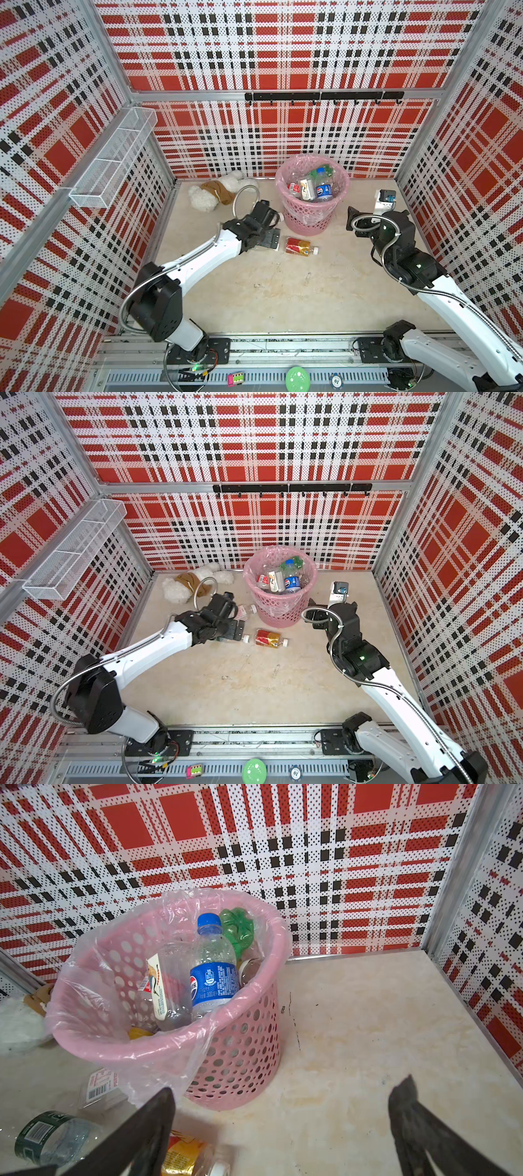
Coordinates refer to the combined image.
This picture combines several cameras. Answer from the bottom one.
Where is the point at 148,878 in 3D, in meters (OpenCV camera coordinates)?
(-0.256, -0.217, 0.521)

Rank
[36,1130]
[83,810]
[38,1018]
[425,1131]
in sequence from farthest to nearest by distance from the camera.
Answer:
1. [38,1018]
2. [83,810]
3. [36,1130]
4. [425,1131]

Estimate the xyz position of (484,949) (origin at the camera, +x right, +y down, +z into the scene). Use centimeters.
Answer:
(44.8, -5.8, 40.5)

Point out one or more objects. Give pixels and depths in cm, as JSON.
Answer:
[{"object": "cream-label bottle", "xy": [161, 987], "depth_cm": 27.9}, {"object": "blue-label bottle", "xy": [214, 977], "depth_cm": 25.7}, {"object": "green bottle", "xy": [237, 926], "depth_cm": 31.5}]

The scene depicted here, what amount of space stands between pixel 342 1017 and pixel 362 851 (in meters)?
0.33

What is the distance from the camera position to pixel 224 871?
50.1 centimetres

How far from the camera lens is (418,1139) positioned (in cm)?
7.3

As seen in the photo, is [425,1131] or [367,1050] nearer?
[425,1131]

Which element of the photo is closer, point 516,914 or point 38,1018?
point 516,914

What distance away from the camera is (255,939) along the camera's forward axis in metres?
0.31

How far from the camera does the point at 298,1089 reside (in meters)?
0.39

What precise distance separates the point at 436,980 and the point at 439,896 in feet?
0.60

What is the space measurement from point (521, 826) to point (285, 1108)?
571 millimetres

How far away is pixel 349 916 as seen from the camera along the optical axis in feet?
1.81

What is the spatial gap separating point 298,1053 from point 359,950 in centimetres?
35.1

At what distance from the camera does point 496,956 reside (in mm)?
379

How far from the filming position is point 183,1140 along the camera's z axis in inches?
12.87

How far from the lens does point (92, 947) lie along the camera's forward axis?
302 millimetres
